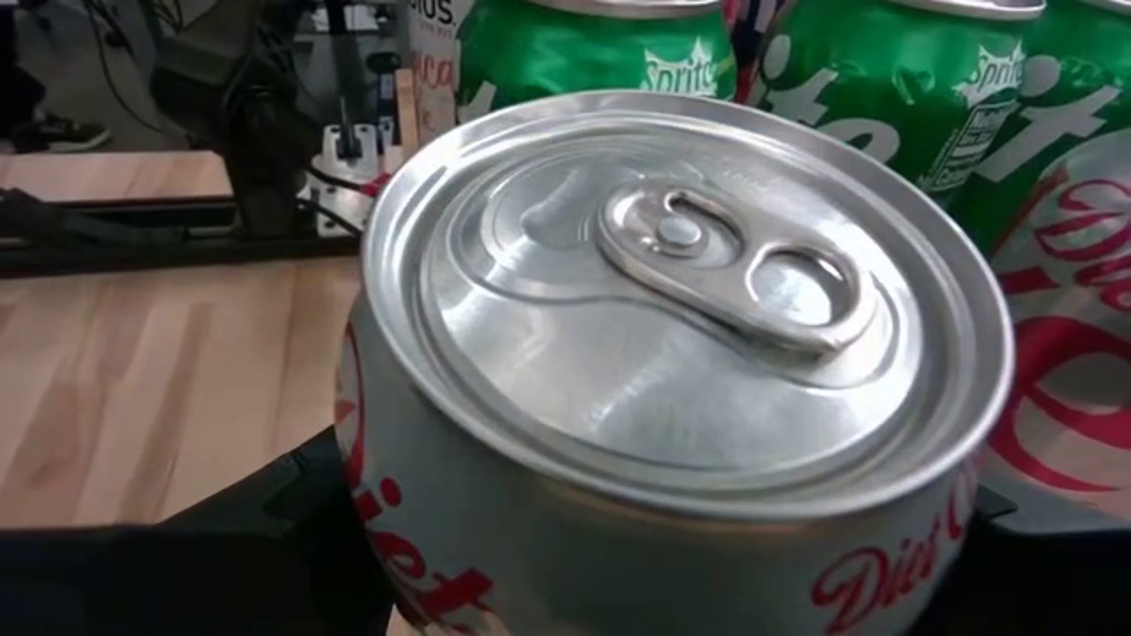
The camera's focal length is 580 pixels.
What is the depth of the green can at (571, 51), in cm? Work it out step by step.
Actual size ≈ 5.5 cm
Endpoints: (459, 62), (728, 38)
Size in the image = √((728 − 459)² + (62 − 38)²) = 270 px
Depth = focal length × actual size ÷ size in the image = 580 × 5.5 ÷ 270 = 11.8 cm
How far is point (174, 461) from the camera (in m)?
0.338
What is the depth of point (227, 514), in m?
0.060
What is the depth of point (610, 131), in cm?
8.7
